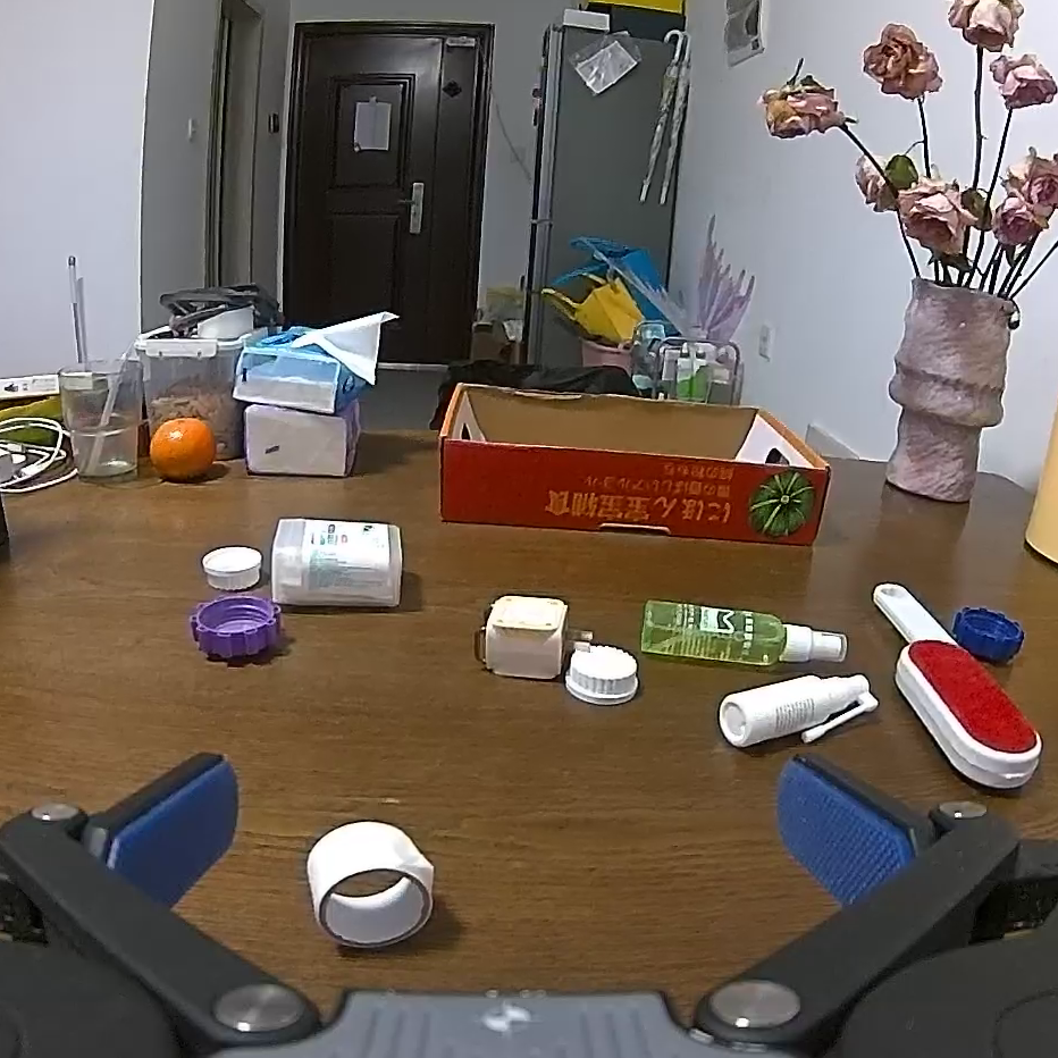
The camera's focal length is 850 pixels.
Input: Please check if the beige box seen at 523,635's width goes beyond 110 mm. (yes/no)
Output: no
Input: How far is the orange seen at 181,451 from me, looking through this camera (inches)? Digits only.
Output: 29.2
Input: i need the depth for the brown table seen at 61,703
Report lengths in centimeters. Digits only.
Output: 41.9
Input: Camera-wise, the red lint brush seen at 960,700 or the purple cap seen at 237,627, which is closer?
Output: red lint brush
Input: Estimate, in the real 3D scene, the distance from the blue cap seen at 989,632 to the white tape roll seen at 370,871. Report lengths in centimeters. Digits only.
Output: 47.7
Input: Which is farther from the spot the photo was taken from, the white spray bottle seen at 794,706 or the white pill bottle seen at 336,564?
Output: white pill bottle
